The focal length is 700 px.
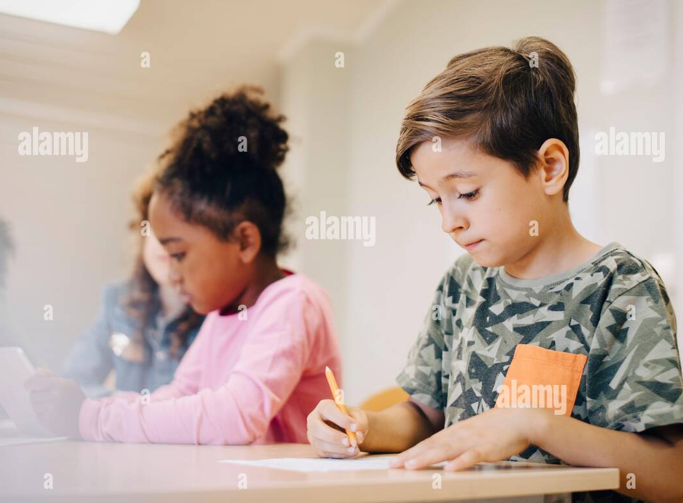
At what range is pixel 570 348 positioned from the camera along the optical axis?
0.81m

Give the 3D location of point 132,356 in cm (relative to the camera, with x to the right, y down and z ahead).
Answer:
(-62, 31, 207)

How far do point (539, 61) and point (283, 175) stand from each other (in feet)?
2.33

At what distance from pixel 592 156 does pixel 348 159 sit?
954 millimetres

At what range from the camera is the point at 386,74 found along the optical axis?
221cm

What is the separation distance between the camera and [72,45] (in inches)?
82.8

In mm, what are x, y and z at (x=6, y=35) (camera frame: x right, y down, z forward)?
(-860, -553, 1807)

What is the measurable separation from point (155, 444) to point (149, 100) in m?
2.04

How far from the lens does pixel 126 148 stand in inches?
109

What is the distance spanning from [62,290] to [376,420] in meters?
1.96

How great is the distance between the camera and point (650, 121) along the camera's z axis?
1619 millimetres

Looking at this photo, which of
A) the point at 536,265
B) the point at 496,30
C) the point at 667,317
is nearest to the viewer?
the point at 667,317

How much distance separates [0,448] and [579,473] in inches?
24.1

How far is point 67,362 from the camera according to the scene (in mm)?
2118

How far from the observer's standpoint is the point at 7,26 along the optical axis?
5.86ft

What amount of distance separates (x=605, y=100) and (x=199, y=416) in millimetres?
1265

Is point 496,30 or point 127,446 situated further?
point 496,30

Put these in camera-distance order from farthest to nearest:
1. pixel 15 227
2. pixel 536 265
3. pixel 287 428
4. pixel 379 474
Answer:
1. pixel 15 227
2. pixel 287 428
3. pixel 536 265
4. pixel 379 474

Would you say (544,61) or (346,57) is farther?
(346,57)

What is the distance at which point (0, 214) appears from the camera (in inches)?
82.3

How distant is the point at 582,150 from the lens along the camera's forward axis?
175 cm

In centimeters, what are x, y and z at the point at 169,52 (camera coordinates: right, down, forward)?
(-62, -72, 253)

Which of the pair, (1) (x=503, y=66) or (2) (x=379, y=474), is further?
(1) (x=503, y=66)
